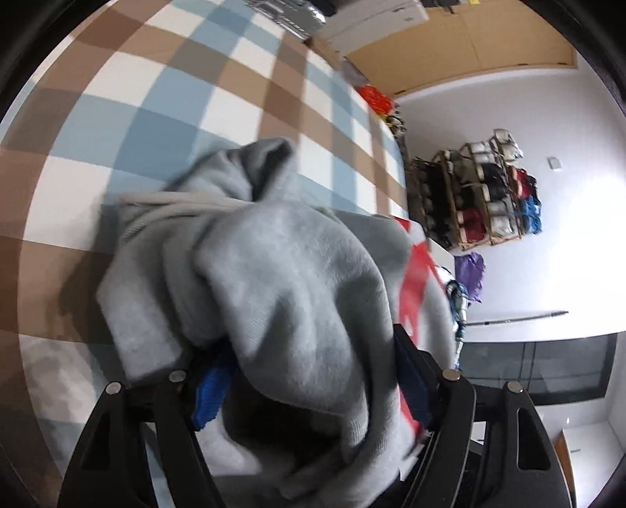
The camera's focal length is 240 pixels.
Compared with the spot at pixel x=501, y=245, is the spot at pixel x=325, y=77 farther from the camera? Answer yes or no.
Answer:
No.
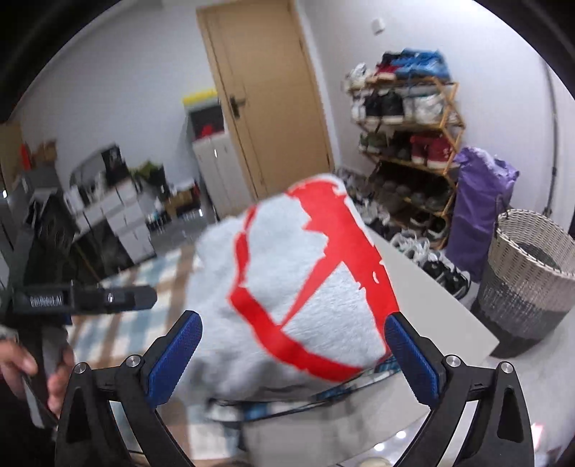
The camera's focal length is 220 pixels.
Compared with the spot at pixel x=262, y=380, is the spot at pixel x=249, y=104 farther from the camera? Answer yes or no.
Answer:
Yes.
